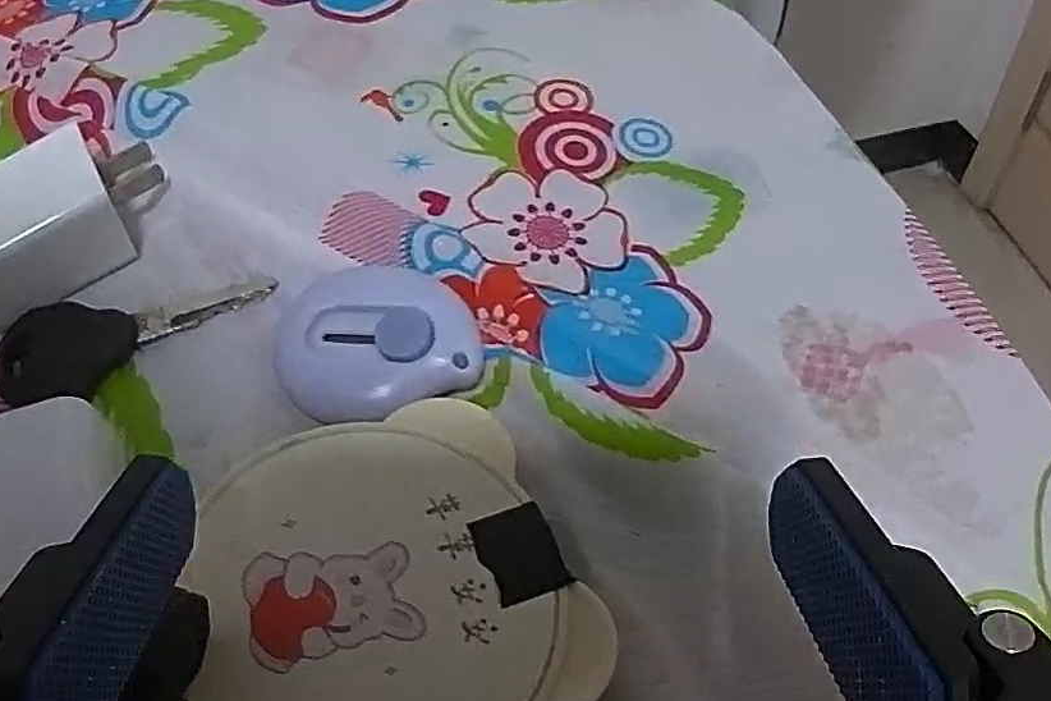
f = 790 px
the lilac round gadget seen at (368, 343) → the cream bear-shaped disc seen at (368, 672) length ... 6.7 cm.
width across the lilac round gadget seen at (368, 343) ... 4.2 cm.
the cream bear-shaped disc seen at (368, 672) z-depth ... 11.7 cm.
